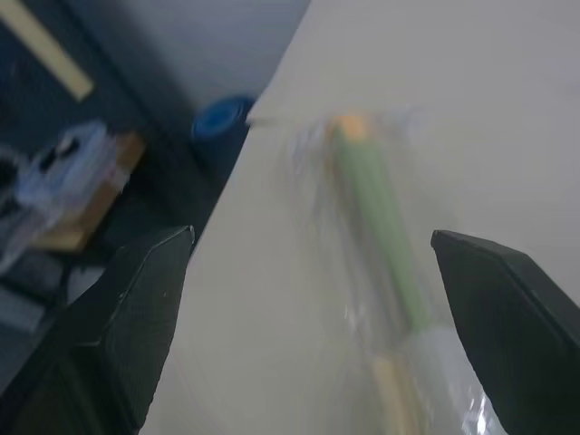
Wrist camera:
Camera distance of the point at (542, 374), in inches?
2.5 inches
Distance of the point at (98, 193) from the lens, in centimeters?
83.8 centimeters
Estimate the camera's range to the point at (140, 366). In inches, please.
2.7 inches
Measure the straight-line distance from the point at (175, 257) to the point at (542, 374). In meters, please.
0.080 meters
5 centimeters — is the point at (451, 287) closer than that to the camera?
no
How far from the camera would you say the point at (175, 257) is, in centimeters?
8.9 centimeters
